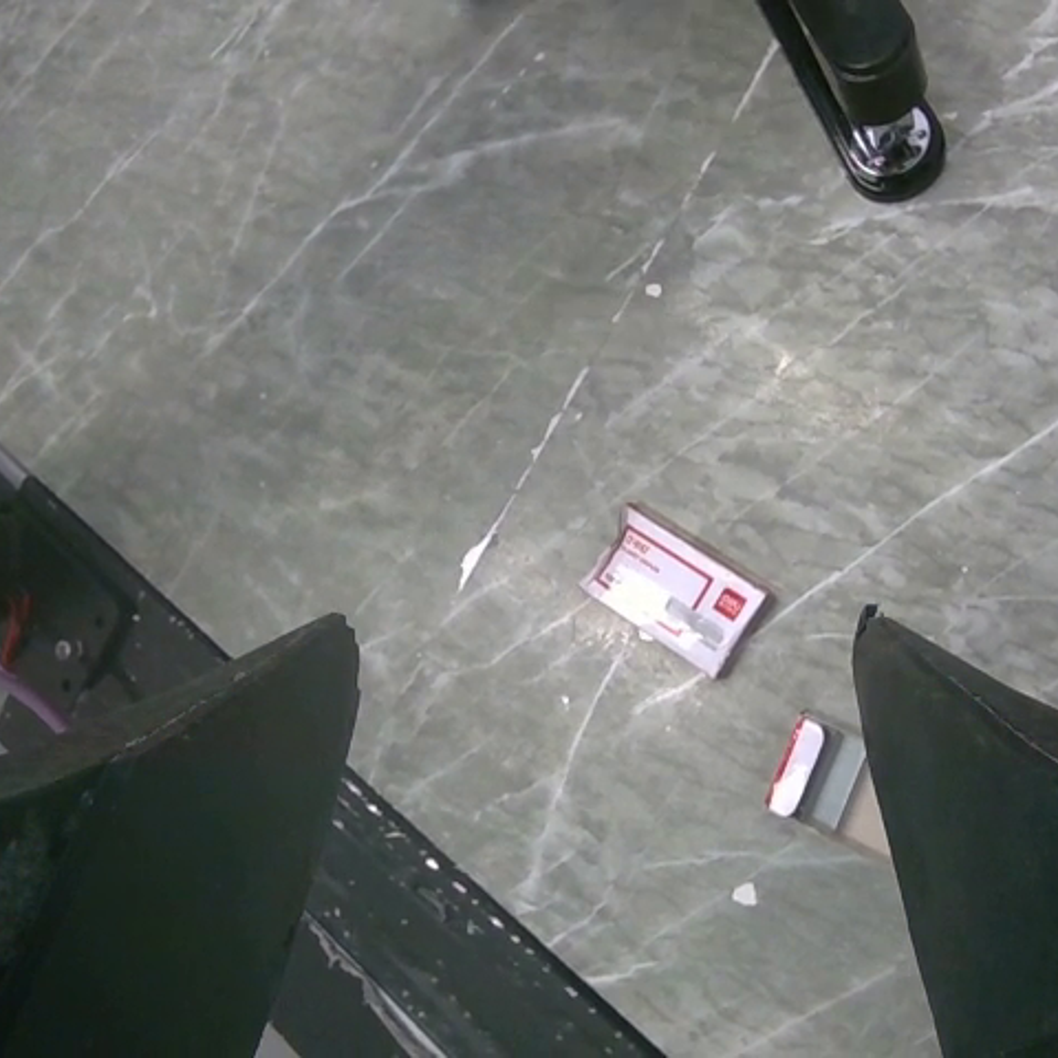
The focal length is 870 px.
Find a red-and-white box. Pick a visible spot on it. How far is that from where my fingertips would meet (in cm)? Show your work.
Where the fingertips would meet: pixel (604, 632), depth ≈ 14.9 cm
Red-and-white box: pixel (671, 585), depth ≈ 33.8 cm
Forward = object depth - fingertip depth = 33.8 - 14.9 = 18.9 cm
Right of the fingertips ≈ 1.9 cm
Down from the fingertips ≈ 0.5 cm
Straight-line distance = √(forward² + right² + down²) = √(18.9² + 1.9² + 0.5²) = 19.0 cm
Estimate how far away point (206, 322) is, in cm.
44.9
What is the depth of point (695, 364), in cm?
35.3
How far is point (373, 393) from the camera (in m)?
0.41
